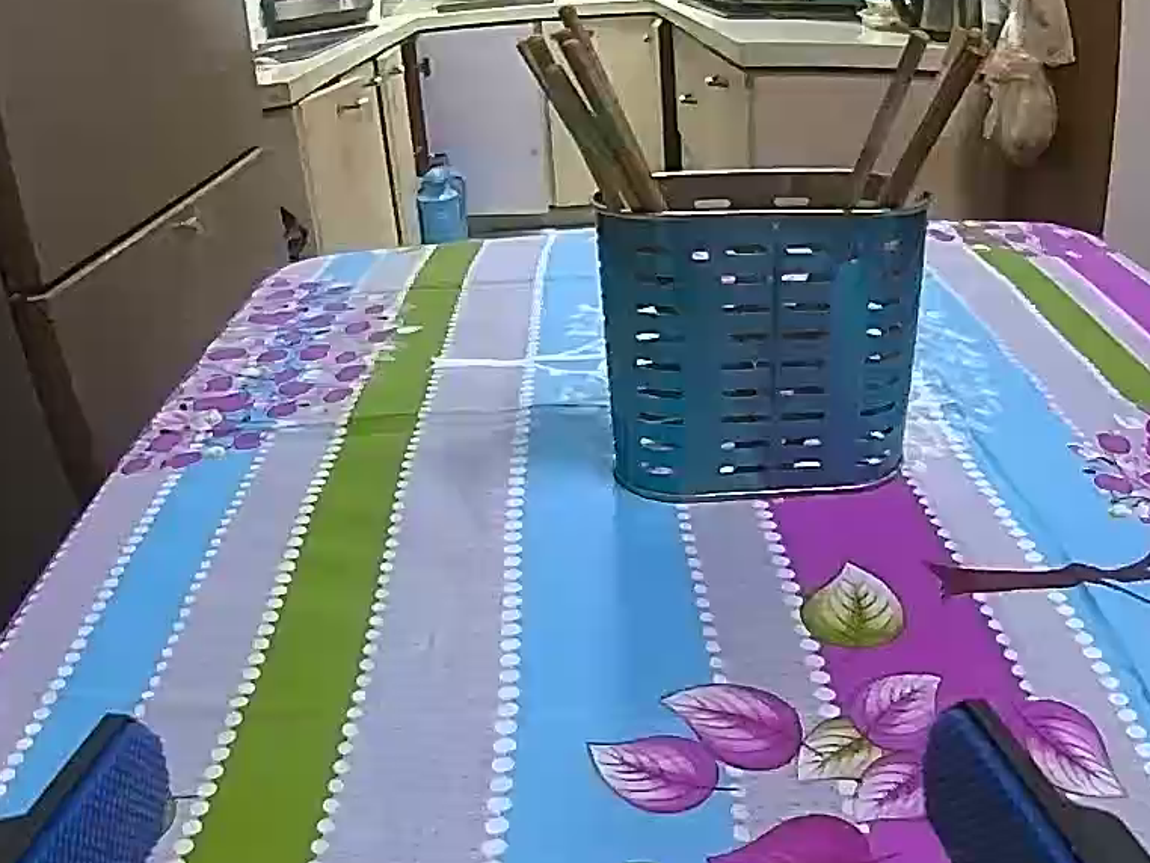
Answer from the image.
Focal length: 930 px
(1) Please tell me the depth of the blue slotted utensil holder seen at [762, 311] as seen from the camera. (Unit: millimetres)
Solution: Approx. 395 mm
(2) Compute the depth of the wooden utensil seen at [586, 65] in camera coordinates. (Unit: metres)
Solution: Approx. 0.342 m
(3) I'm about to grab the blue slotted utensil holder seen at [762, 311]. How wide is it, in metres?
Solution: Approx. 0.147 m
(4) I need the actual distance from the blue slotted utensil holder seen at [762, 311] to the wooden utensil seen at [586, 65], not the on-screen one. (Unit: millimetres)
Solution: Approx. 131 mm
